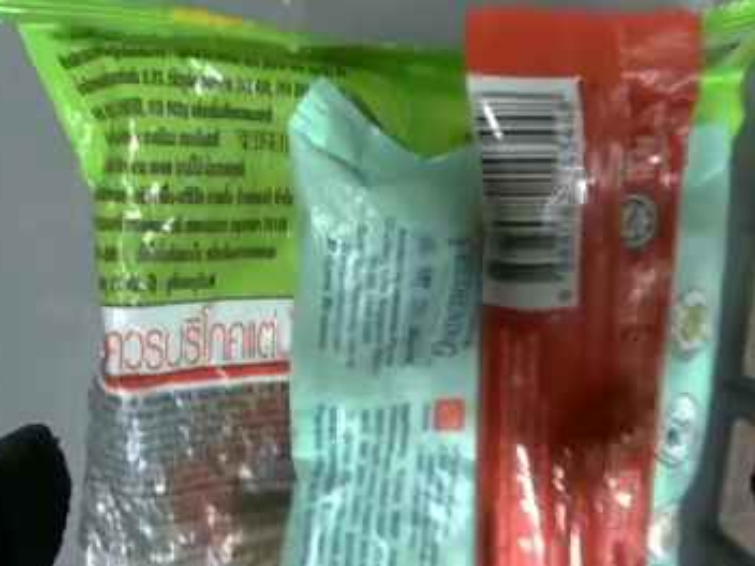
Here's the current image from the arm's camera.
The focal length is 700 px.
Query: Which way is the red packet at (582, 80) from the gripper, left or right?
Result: right
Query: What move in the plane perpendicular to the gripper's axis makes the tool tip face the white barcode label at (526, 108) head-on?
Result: right 0.016 metres, then up 0.043 metres
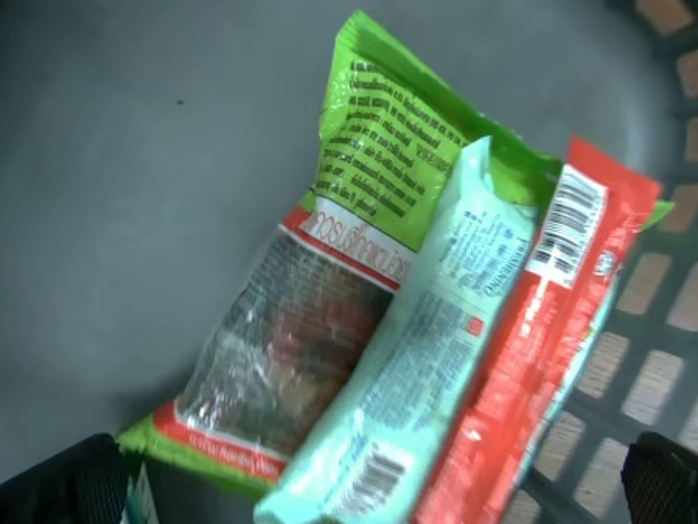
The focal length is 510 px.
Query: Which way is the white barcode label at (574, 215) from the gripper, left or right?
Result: right
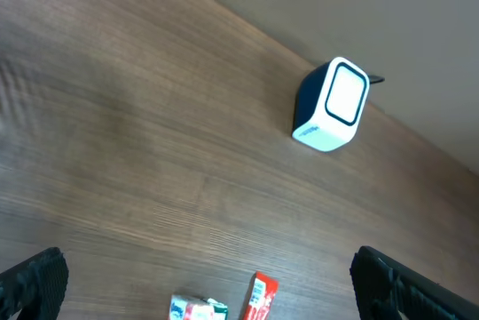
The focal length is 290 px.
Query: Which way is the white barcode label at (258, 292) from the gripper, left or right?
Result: right
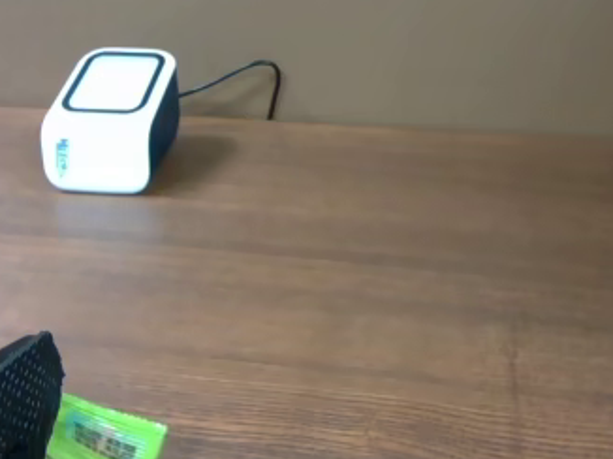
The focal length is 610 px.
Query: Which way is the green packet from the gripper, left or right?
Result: left
